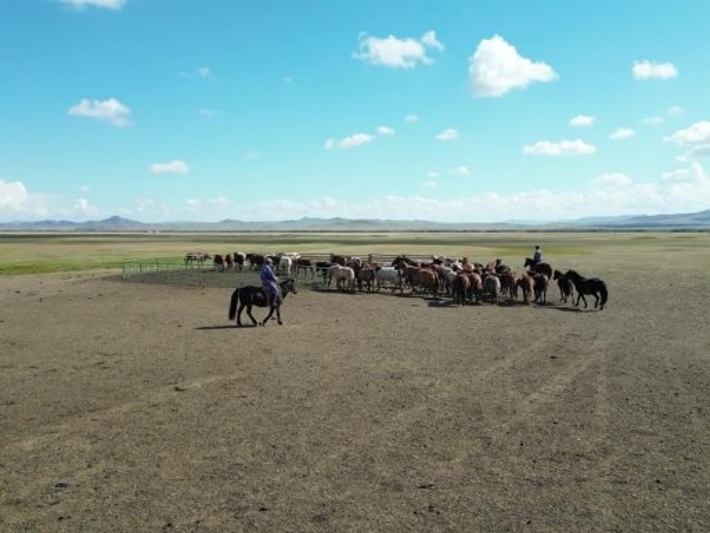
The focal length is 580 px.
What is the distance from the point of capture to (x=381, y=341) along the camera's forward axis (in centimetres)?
1526

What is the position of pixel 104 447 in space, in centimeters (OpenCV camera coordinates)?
(-350, 253, 800)

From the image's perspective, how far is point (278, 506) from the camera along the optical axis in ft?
21.1

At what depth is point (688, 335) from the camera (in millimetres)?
15972

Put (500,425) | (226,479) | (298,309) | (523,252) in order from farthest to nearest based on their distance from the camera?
(523,252), (298,309), (500,425), (226,479)

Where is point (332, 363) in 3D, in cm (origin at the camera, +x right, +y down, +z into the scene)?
(-49, 212, 1276)

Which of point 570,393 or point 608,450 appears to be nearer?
point 608,450

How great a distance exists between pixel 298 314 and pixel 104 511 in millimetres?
13556

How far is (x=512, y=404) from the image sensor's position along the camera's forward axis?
32.8 ft

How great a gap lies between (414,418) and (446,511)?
2.92 m

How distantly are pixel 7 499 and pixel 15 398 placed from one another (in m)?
4.30

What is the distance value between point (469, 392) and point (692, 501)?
4397 millimetres

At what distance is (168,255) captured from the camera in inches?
2353

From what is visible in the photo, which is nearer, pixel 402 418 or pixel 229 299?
pixel 402 418

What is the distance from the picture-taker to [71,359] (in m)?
13.2

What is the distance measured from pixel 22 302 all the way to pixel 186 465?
1885cm

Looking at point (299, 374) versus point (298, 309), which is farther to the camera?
point (298, 309)

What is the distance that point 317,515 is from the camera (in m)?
6.25

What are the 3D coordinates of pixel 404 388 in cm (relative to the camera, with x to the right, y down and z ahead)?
(92, 228, 1097)

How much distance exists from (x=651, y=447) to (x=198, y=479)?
6.09 m

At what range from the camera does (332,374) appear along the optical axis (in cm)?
1185

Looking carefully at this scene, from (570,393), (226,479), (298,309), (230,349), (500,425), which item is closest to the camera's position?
(226,479)

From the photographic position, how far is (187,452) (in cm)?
786
